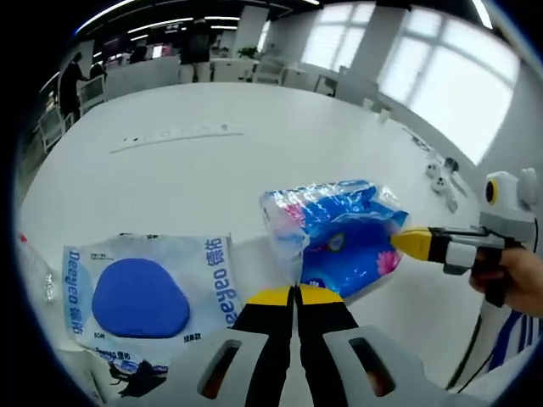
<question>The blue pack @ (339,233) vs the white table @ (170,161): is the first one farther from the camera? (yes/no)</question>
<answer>no</answer>
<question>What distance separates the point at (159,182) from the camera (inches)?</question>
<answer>7.8 in</answer>
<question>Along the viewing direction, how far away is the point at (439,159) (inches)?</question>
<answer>35.1 in</answer>
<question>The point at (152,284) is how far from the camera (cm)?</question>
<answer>11.0 cm</answer>
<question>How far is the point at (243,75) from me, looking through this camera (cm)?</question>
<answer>222.4 cm</answer>
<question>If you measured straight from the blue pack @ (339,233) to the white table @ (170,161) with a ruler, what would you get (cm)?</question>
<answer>25.9 cm</answer>
